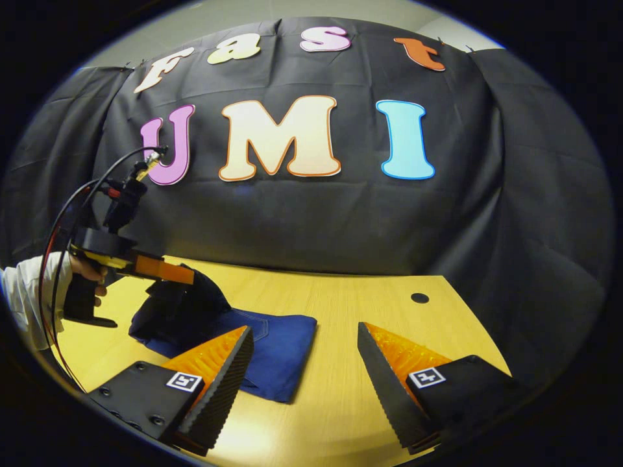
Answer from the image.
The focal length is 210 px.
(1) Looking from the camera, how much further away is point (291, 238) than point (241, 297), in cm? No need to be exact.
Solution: 10
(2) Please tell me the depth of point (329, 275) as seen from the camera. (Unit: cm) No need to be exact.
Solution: 64
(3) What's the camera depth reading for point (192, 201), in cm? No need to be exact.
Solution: 62
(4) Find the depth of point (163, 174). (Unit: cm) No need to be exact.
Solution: 58
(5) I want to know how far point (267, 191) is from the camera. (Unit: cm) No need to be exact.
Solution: 58
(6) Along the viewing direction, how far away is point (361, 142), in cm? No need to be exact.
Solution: 51
